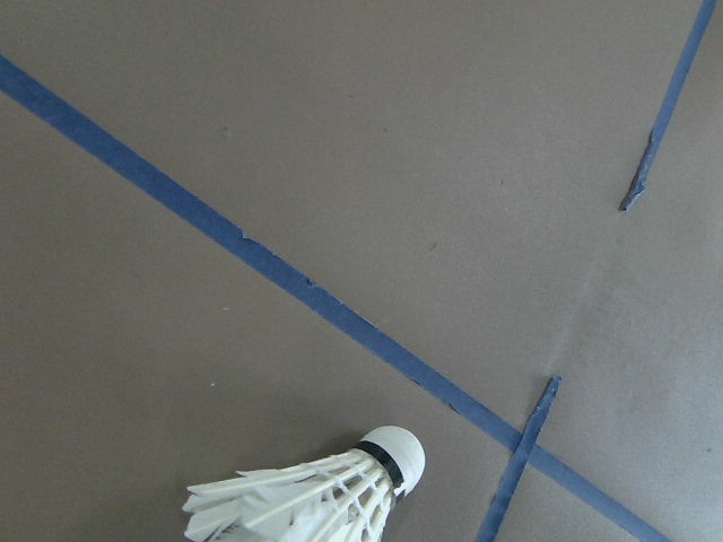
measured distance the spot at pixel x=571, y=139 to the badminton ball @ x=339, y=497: 0.224 m
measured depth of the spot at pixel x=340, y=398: 0.218 m
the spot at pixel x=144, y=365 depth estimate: 0.187 m
